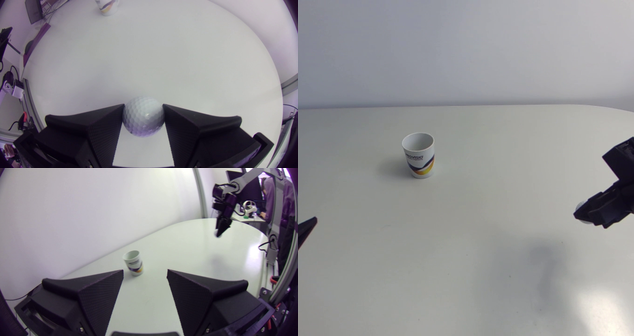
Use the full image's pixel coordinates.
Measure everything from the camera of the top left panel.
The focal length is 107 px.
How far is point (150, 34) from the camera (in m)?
0.29
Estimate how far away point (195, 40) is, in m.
0.27
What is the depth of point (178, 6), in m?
0.34
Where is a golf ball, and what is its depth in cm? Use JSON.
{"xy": [142, 116], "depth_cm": 10.4}
